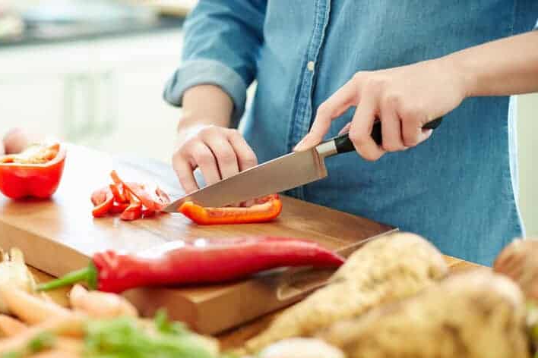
Query: Camera distance of the long red pepper at pixel [196, 262]? Tell me briefly.
Result: 955 millimeters or so.
Query: I'd like to know the distance between the long red pepper at pixel [196, 262] and the chef's knife at pixel [277, 174]. Tell me briefly.
Result: ~198 millimeters
Query: Figure out the length of the halved red bell pepper at pixel [234, 213]. Tell me briefly.
Result: I'd guess 96 millimeters.
